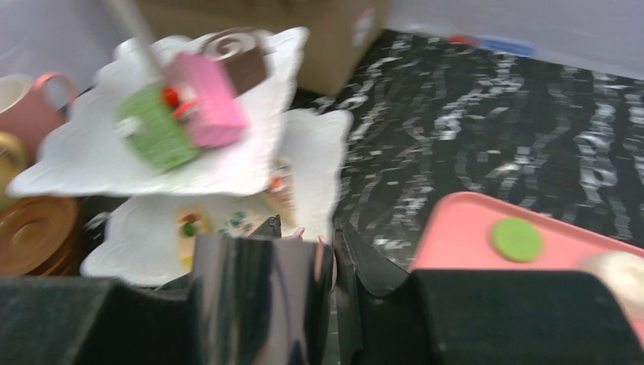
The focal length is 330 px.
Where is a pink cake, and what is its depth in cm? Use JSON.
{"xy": [216, 118], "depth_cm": 22.2}
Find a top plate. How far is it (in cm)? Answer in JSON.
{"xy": [88, 165], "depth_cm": 25.1}
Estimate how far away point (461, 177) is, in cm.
36.8
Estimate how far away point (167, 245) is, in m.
0.35
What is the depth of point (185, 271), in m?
0.32
